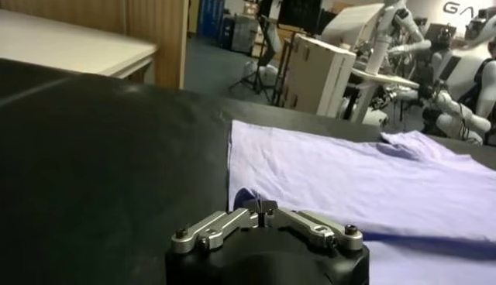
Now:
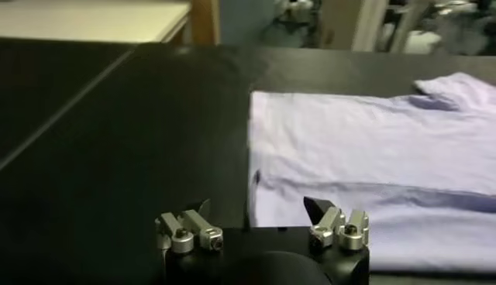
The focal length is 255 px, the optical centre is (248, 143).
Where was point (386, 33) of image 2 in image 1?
[343, 105]
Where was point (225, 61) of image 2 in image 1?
[181, 107]
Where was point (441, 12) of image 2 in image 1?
[390, 95]
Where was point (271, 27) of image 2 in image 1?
[239, 84]
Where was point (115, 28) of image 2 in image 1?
[59, 53]
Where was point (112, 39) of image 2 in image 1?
[48, 63]
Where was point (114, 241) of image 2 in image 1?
out of view
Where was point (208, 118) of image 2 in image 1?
[140, 178]
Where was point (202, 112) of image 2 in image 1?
[134, 169]
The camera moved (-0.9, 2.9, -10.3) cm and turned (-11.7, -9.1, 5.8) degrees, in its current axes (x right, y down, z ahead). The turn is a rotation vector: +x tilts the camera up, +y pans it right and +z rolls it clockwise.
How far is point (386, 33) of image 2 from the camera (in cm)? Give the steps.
In image 1: (343, 105)
Lens distortion: small
Corrected for the turn = (343, 105) rotated by (11.7, 9.1, -5.8) degrees = (392, 31)
Parallax in x = 392 - 386 = 6 px, too small to triangulate
Depth by eye ~ 263.4 cm
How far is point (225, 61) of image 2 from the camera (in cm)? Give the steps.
In image 1: (181, 107)
Lens distortion: small
Corrected for the turn = (181, 107) rotated by (11.7, 9.1, -5.8) degrees = (215, 59)
Parallax in x = 215 - 225 = -10 px
Pixels from centre = 215 - 248 = -33 px
Depth = (focal length * move right - pixels from centre * move ahead) / parallax = (255 * (-0.9) - (-33) * (-10.3)) / (-10) = (-229.5 - 339.9) / (-10) = -569.4 / (-10) = 56.9 cm
